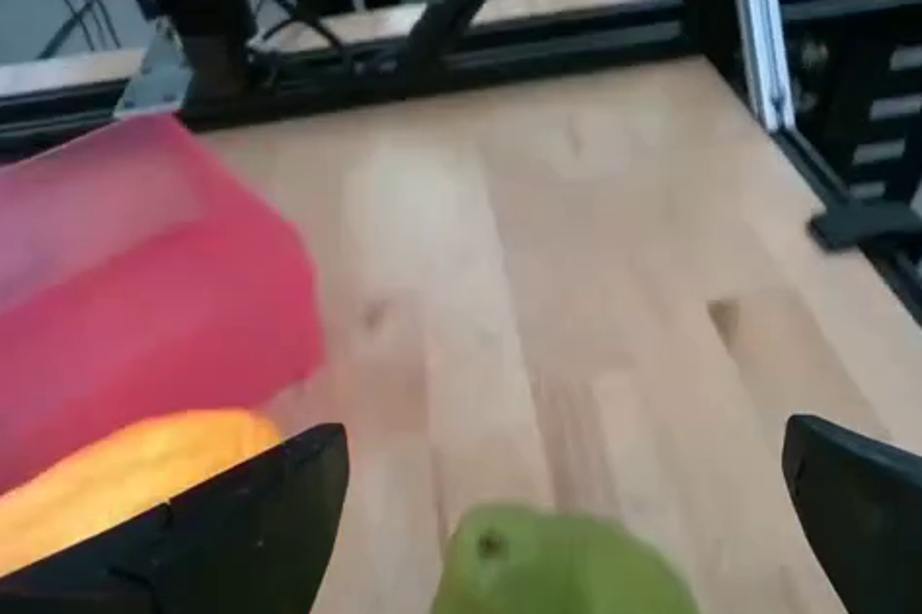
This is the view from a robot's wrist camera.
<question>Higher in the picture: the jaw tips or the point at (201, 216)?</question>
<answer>the point at (201, 216)</answer>
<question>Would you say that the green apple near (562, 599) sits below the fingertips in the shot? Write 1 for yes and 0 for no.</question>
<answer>1</answer>
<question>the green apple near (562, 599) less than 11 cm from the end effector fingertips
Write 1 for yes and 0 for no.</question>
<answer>1</answer>
